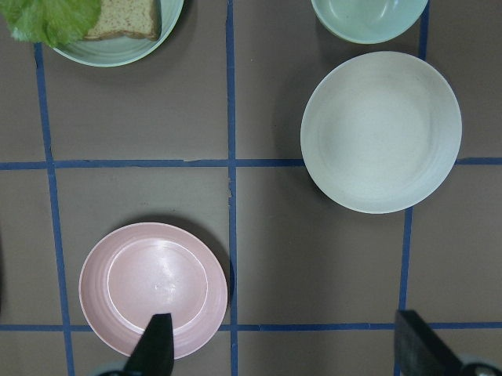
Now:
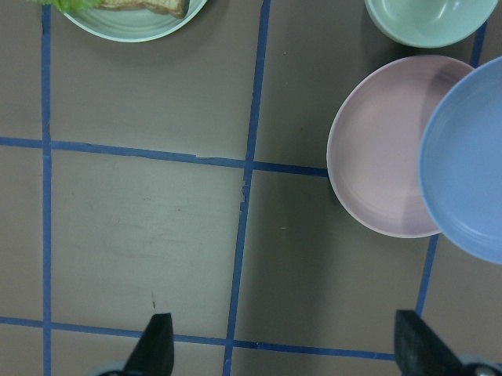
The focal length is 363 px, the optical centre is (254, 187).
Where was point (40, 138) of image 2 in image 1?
[44, 159]
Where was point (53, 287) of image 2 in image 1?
[69, 292]
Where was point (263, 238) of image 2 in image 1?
[253, 228]
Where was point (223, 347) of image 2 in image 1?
[228, 332]
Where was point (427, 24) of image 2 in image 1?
[374, 20]
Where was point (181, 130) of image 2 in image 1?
[168, 139]
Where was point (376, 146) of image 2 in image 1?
[344, 134]
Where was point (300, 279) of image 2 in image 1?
[290, 262]
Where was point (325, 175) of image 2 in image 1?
[301, 165]
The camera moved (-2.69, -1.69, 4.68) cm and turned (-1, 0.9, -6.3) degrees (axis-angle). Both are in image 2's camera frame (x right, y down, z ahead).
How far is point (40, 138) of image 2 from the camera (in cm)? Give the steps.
Same point in image 1: (44, 159)
Lens distortion: small
With the camera's turn undone = (44, 159) rotated by (1, -0.9, 6.3) degrees = (41, 129)
Parallax in y = 129 - 138 = -9 px, too small to triangulate
Depth ≈ 42.9 cm
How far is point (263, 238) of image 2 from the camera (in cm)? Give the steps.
Same point in image 1: (253, 228)
Lens distortion: small
With the camera's turn undone = (253, 228) rotated by (1, -0.9, 6.3) degrees = (243, 221)
Parallax in x = 243 - 263 = -20 px
Pixels from centre = 243 - 254 = -11 px
Depth = (focal length × move right - pixels from centre × move ahead) / parallax = (363 × (-2.69) - (-11) × 4.68) / (-20) = (-976.47 - (-51.48)) / (-20) = -924.99 / (-20) = 46.2 cm
